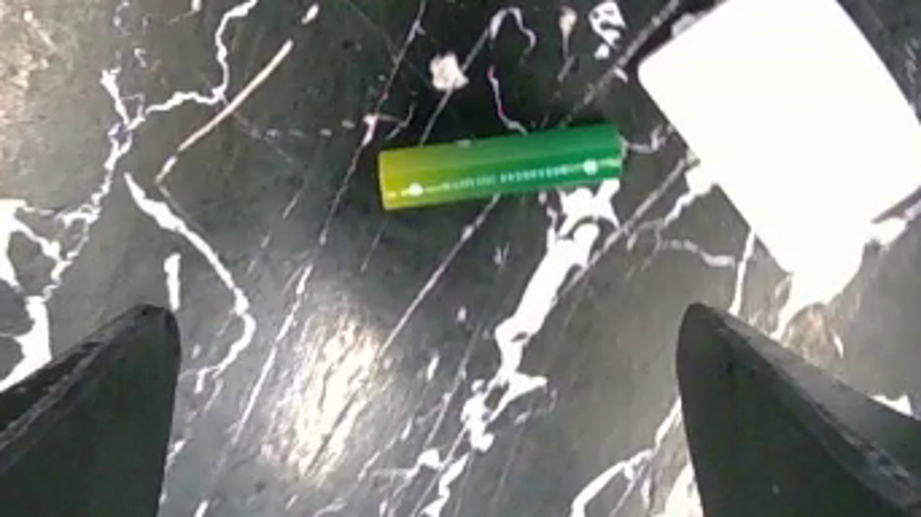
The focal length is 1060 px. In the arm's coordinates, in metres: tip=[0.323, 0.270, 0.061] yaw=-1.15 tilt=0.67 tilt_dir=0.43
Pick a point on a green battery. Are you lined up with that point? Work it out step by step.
Green battery: at (569, 157)
Going straight down, the gripper lands at: (436, 246)
Error right in the picture ≈ 0.024 m
Error up in the picture ≈ 0.019 m
Picture right, in the arm's axes = (cos(yaw), sin(yaw)) = (cos(-1.15), sin(-1.15)) = (0.408, -0.913)
Picture up, in the arm's axes = (-sin(yaw), cos(yaw)) = (0.913, 0.408)
Move = error right * picture right + error up * picture up = 0.024 * (0.408, -0.913) + 0.019 * (0.913, 0.408) = (0.027, -0.014) m
New position = tip + move = (0.323, 0.270) + (0.027, -0.014) = (0.350, 0.256) m
Distance to move = sqrt(0.027^2 + (-0.014)^2) = 0.030 m
Lined up (within 0.02 m)? 0.030 >= 0.02, so no
